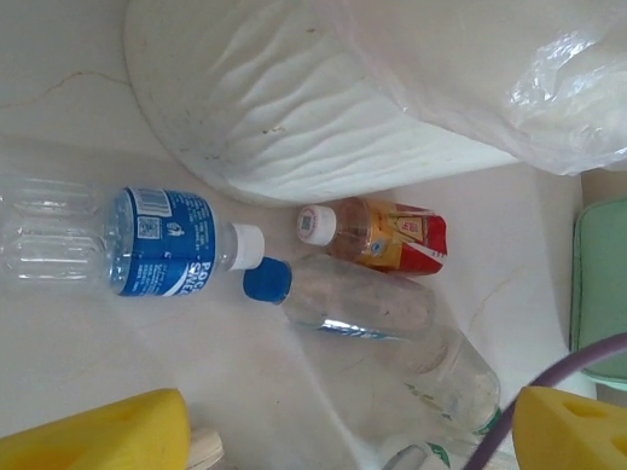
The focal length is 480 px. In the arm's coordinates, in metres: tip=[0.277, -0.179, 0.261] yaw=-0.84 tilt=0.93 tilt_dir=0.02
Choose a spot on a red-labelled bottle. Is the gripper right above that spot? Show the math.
Red-labelled bottle: at (379, 231)
Where the gripper would land: (75, 363)
Error right in the picture ≈ 0.190 m
Error up in the picture ≈ 0.093 m
Picture right, in the arm's axes = (cos(yaw), sin(yaw)) = (cos(-0.84), sin(-0.84)) = (0.667, -0.745)
Picture up, in the arm's axes = (-sin(yaw), cos(yaw)) = (0.745, 0.667)
Move = error right * picture right + error up * picture up = 0.190 * (0.667, -0.745) + 0.093 * (0.745, 0.667) = (0.196, -0.080) m
Goal = tip + move = (0.277, -0.179) + (0.196, -0.080) = (0.473, -0.259) m
Distance to move = sqrt(0.196^2 + (-0.080)^2) = 0.212 m
Lined up (within 0.02 m)? 0.212 >= 0.02, so no
